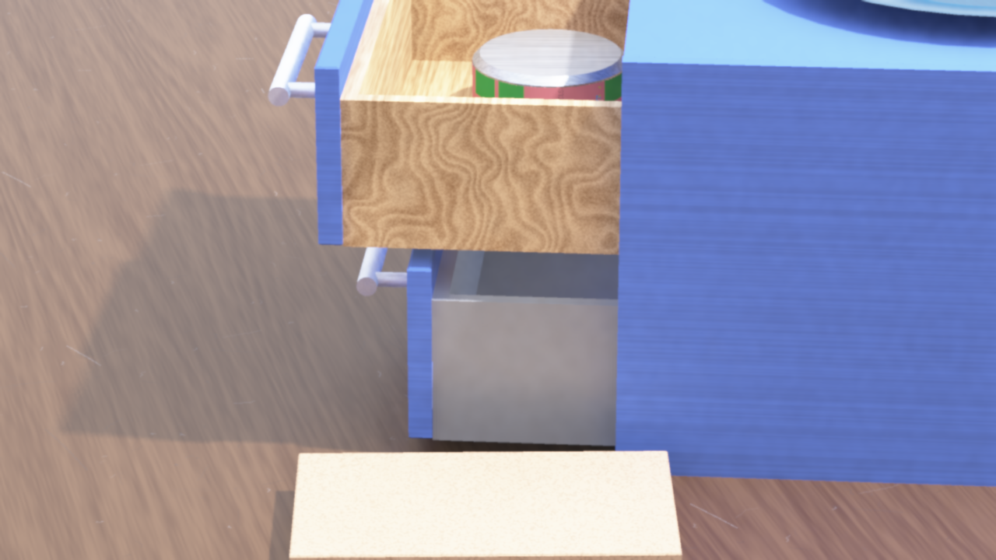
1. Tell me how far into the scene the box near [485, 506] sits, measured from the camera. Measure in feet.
About 5.0 ft
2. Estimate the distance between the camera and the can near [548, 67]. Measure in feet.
About 5.6 ft
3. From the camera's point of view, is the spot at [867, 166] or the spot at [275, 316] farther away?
The spot at [275, 316]
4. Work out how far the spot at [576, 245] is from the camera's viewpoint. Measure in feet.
About 5.2 ft
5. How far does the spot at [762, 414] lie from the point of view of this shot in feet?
About 5.2 ft
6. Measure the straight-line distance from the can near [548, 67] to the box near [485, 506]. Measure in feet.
About 1.0 ft
